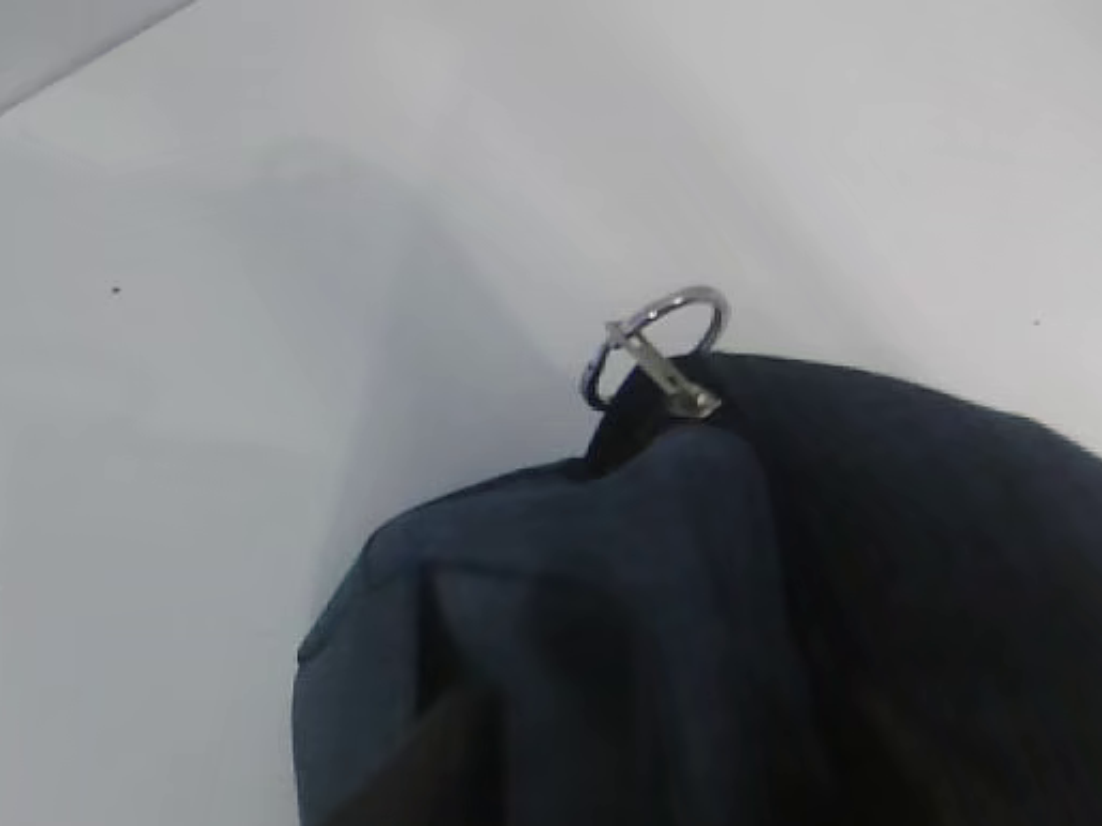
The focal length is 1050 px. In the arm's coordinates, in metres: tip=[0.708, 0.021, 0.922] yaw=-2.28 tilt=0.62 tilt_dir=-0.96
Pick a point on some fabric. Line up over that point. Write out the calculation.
Fabric: pixel (831, 705)
Where the gripper would land: (561, 738)
Gap right in the image ≈ 0.013 m
Gap up in the image ≈ 0.006 m
Image right, in the arm's axes = (cos(yaw), sin(yaw)) = (cos(-2.28), sin(-2.28)) = (-0.651, -0.759)
Image up, in the arm's axes = (-sin(yaw), cos(yaw)) = (0.759, -0.651)
Move = gap right × image right + gap up × image up = 0.013 × (-0.651, -0.759) + 0.006 × (0.759, -0.651) = (-0.004, -0.014) m
Target = tip + move = (0.708, 0.021) + (-0.004, -0.014) = (0.704, 0.007) m
Length of the move = √((-0.004)² + (-0.014)²) = 0.015 m
Lined up before the move (within 0.02 m)? 0.015 < 0.02, so yes
